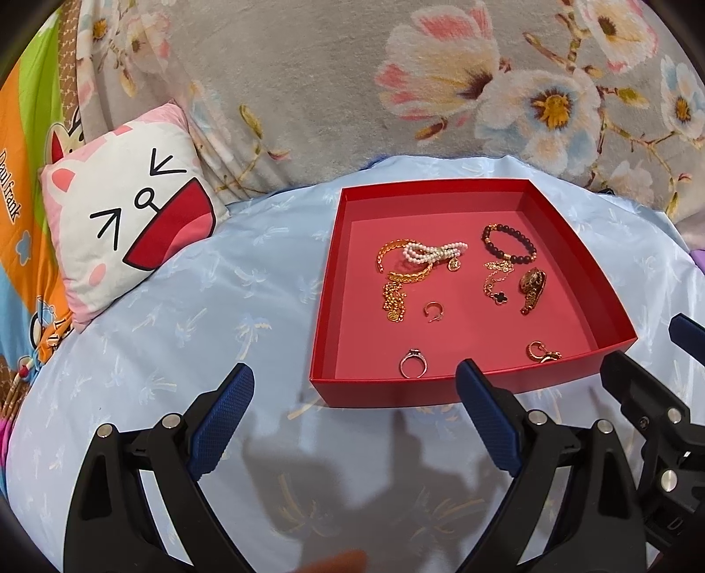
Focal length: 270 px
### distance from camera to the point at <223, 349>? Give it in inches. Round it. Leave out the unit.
9

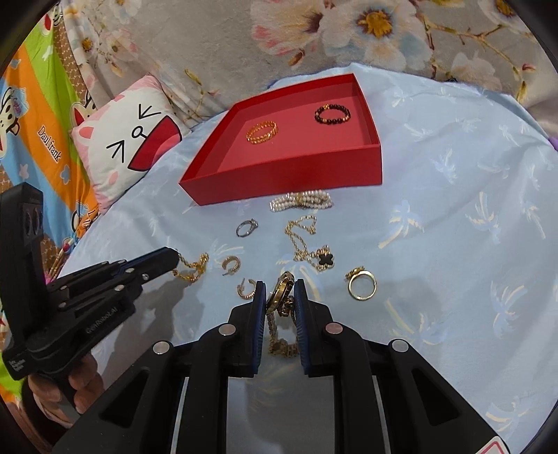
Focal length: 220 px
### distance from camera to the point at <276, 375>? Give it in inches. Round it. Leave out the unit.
5

